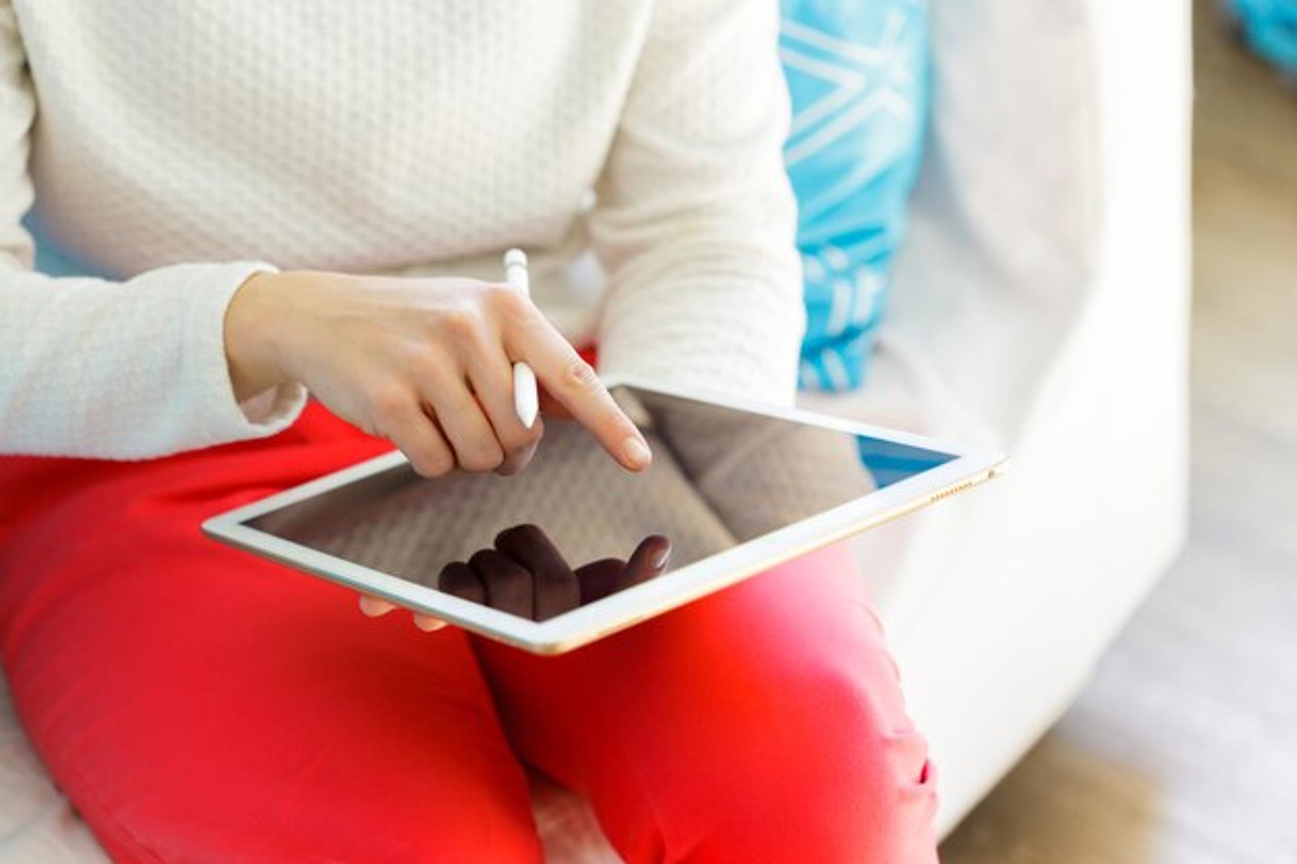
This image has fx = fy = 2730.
In this picture, how far from the camera is the tablet computer?
Options: 50.5 centimeters | 105.9 centimeters | 221.7 centimeters | 24.1 centimeters
105.9 centimeters

Based on this photo, what's the distance between the white stylus pen seen at column 523, row 369 and the tablet computer seen at column 601, row 516?
Options: 4.5 centimeters | 6.9 centimeters
6.9 centimeters

